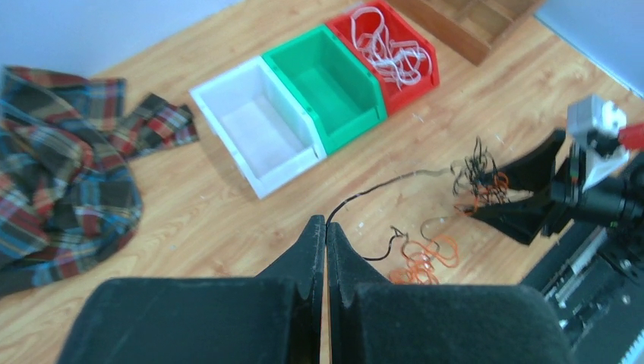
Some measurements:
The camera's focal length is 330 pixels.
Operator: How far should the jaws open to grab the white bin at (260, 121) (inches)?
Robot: 4.7 inches
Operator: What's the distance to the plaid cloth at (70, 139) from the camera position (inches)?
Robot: 18.2 inches
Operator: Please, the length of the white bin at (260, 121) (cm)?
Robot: 18.6 centimeters
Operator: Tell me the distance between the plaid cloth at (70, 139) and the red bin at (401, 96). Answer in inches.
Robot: 19.6 inches
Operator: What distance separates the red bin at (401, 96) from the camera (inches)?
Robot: 20.9 inches
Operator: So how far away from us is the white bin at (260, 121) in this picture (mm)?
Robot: 545 millimeters
